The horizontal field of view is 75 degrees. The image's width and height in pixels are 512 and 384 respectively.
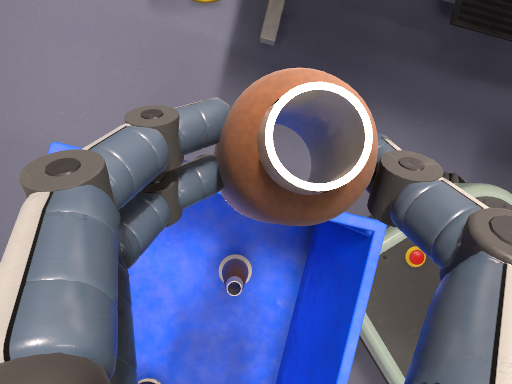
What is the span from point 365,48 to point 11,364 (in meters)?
1.128

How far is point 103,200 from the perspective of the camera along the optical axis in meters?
0.071

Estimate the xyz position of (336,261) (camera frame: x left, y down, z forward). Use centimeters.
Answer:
(-11.9, 10.3, 49.3)

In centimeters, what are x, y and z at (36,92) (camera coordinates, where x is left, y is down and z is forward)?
(63.7, -28.9, 96.6)

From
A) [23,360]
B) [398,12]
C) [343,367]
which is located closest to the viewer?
[23,360]

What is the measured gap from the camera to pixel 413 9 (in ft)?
3.317

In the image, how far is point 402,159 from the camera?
10.4 cm

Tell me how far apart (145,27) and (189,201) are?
3.373 ft

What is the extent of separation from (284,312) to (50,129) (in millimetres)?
836

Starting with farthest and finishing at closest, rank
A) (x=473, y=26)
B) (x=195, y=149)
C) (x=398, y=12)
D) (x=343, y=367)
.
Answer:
(x=398, y=12)
(x=473, y=26)
(x=343, y=367)
(x=195, y=149)

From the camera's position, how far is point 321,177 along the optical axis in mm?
136

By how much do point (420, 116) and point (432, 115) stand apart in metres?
0.038

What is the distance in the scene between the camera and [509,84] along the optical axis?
1.031 metres

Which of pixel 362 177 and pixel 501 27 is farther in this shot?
pixel 501 27

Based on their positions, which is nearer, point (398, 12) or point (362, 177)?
point (362, 177)

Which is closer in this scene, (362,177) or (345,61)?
(362,177)

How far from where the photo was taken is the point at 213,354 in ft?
2.197

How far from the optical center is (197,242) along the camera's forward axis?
663 millimetres

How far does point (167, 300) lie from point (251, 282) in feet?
0.560

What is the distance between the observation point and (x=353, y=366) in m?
1.029

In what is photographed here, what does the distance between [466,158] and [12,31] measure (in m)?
1.401

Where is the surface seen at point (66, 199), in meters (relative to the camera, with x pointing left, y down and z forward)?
(0.037, 0.001, 0.065)

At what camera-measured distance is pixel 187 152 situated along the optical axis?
0.109 meters
